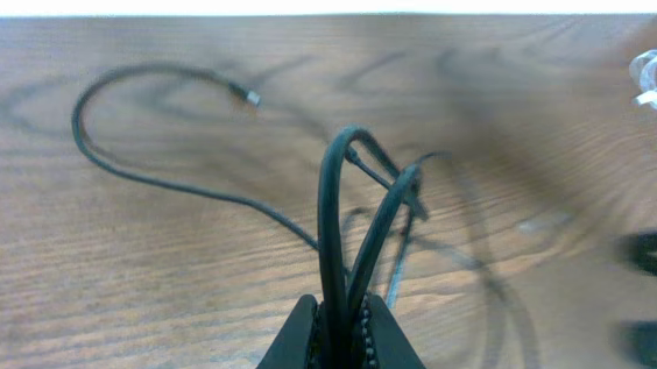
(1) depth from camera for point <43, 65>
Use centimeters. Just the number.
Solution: 33.8
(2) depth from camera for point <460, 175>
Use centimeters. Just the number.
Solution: 42.0
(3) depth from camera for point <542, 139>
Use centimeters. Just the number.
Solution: 47.7
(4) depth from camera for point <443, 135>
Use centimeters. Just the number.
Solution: 43.3
